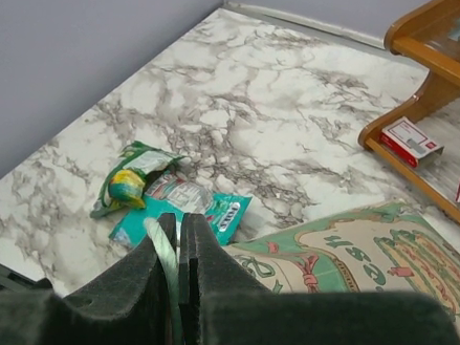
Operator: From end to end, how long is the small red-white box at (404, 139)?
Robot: It's about 70 mm long.
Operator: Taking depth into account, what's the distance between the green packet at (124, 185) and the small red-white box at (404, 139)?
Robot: approx 370 mm
